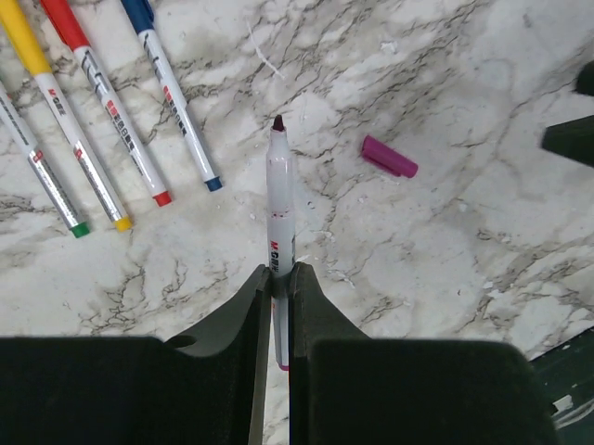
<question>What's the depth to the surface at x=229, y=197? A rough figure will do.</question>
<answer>Roughly 10 inches.</answer>
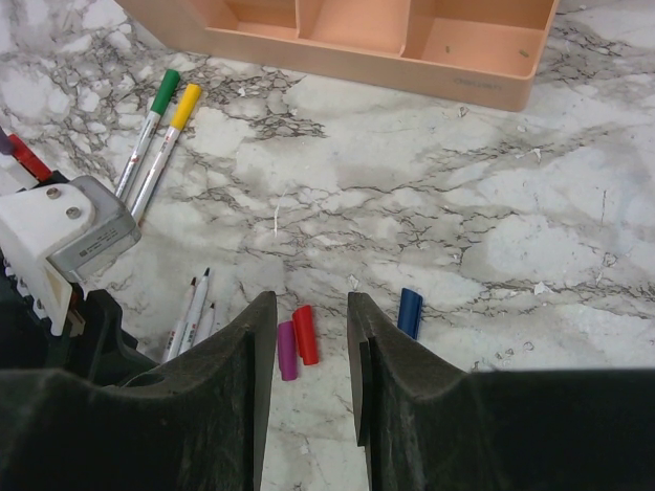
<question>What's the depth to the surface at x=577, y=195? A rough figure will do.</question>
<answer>Roughly 10 inches.</answer>
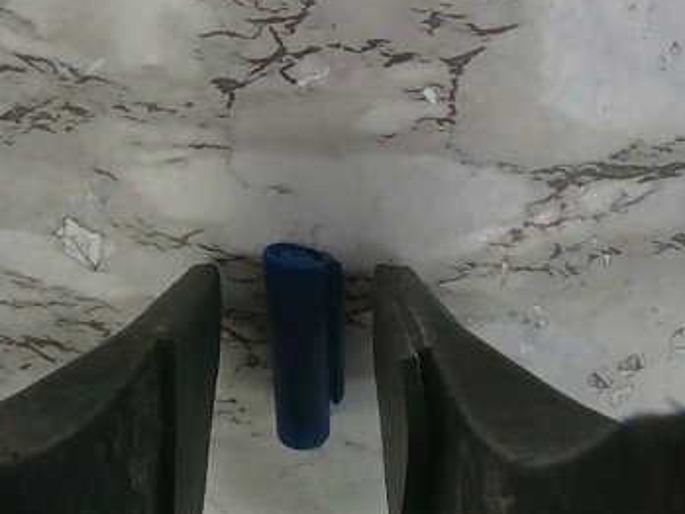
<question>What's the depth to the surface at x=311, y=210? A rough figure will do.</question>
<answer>Roughly 6 inches.</answer>
